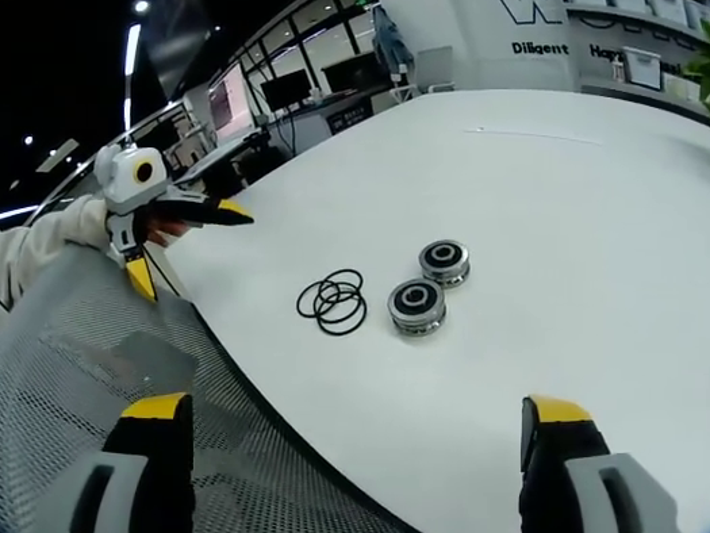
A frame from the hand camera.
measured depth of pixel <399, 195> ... 376 millimeters
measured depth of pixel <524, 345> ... 160 millimeters
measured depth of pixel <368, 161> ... 528 millimeters
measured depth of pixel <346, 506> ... 122 millimeters
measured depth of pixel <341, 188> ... 464 millimeters
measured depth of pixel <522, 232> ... 242 millimeters
